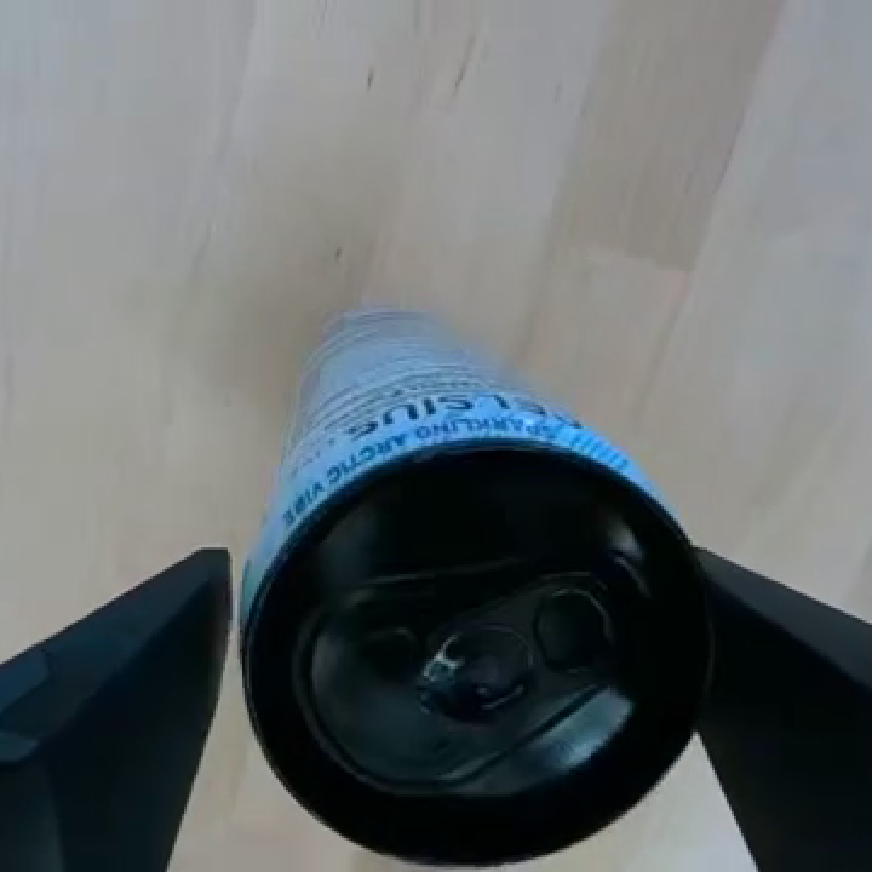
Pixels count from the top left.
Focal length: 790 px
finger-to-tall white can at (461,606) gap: 0.9 inches
